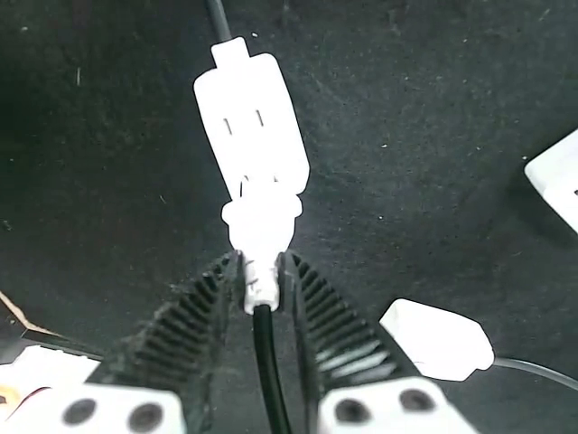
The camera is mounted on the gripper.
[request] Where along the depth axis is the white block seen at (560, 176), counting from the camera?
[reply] 0.14 m
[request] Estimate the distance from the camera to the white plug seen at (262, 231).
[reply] 0.13 m
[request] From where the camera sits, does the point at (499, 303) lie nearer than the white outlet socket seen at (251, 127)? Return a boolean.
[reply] false
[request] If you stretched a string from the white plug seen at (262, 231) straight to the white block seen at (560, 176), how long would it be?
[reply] 0.10 m
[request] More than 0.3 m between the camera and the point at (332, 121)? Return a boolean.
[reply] false
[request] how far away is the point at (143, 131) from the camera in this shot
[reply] 0.17 m
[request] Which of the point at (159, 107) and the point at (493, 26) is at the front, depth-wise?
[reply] the point at (493, 26)
